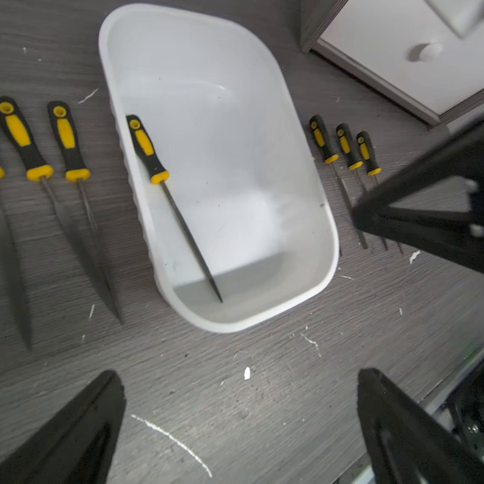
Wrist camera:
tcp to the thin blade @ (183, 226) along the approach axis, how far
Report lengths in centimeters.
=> 15.4 centimeters
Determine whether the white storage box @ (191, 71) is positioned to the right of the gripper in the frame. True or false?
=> False
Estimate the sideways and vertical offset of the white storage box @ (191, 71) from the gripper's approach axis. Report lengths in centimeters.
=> 4.4 centimeters to the left and 10.1 centimeters up
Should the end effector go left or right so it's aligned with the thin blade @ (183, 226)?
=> Left
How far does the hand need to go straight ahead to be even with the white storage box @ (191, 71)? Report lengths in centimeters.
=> 25.6 centimeters
